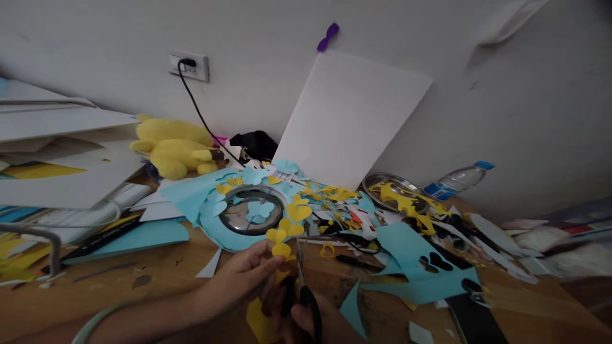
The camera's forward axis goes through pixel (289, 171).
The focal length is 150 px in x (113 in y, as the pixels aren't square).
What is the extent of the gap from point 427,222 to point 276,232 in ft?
1.189

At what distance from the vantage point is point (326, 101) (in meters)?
0.367

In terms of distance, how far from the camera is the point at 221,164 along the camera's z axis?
458 millimetres

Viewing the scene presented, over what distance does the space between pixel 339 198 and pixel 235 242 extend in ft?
0.962

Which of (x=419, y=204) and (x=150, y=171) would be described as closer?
(x=150, y=171)

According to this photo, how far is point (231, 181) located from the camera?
323 millimetres

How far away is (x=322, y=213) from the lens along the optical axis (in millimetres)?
373

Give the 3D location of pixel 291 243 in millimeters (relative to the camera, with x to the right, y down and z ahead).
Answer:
(4, 189, 301)

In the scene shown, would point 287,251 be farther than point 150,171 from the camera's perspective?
No

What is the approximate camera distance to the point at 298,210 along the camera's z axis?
309mm

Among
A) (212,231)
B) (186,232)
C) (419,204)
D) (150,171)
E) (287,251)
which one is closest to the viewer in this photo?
(287,251)

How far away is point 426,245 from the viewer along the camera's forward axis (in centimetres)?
32.4

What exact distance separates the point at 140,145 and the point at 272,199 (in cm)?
33.4

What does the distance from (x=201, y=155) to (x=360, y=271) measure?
471 millimetres

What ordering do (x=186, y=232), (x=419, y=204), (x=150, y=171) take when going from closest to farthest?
(x=186, y=232), (x=150, y=171), (x=419, y=204)

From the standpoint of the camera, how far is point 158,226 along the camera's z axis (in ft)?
0.906

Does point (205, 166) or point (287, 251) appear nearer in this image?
point (287, 251)

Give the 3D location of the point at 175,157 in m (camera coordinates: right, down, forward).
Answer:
(-0.264, -0.042, 0.350)

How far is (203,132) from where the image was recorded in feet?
1.493

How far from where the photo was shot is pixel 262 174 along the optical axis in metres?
0.347

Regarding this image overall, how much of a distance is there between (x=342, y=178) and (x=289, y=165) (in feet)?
0.543

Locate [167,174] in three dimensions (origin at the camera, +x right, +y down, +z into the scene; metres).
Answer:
(-0.265, 0.009, 0.328)

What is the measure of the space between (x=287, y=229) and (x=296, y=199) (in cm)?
8.1
